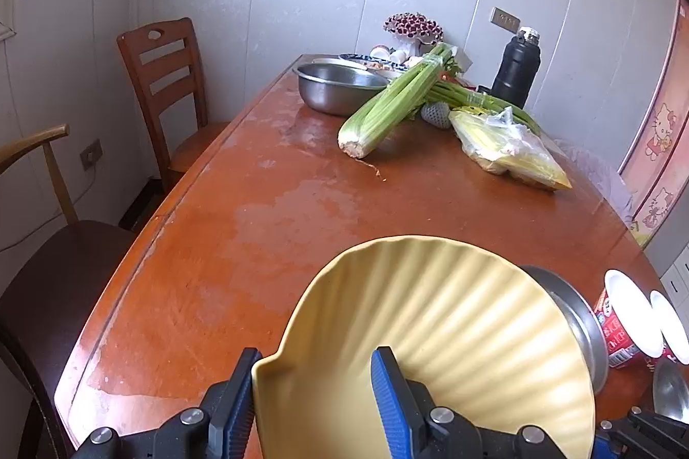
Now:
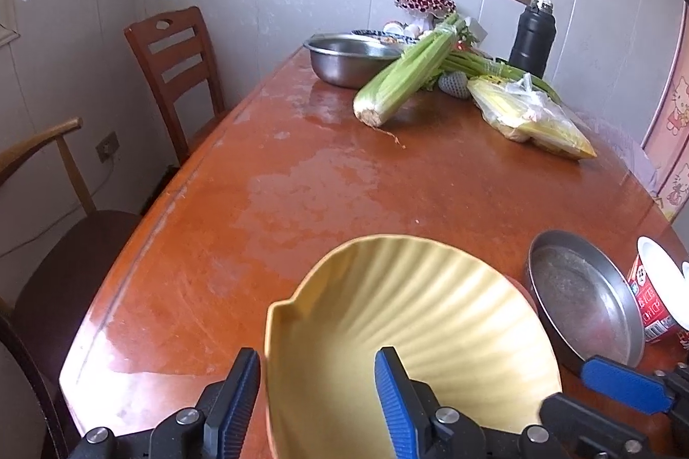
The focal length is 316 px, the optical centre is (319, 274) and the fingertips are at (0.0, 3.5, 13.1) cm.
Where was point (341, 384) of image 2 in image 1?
[337, 417]
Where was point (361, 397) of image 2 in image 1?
[358, 429]
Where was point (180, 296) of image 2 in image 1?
[171, 323]
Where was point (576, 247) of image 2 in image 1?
[545, 281]
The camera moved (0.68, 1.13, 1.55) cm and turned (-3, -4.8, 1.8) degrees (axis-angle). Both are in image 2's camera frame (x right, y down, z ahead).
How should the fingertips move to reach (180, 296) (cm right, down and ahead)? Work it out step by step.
In image 1: (171, 323)
Lens distortion: too large to triangulate
Depth by eye ≈ 18.6 cm
Right of the camera ≈ -8.8 cm
Down from the camera ≈ 1.4 cm
Offset = (right, down, depth) - fingertips = (-8.8, 1.4, 18.6) - (0.0, 3.5, 13.1) = (-8.8, -2.1, 5.5) cm
Would the fingertips close on that exact spot? no
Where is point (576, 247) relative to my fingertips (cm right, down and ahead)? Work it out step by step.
In image 1: (545, 281)
Lens distortion: too large to triangulate
Depth by eye ≈ 21.6 cm
Right of the camera ≈ 23.4 cm
Down from the camera ≈ -2.4 cm
Offset = (right, down, depth) - fingertips = (23.4, -2.4, 21.6) - (0.0, 3.5, 13.1) = (23.4, -5.9, 8.5) cm
Would the fingertips close on that exact spot? no
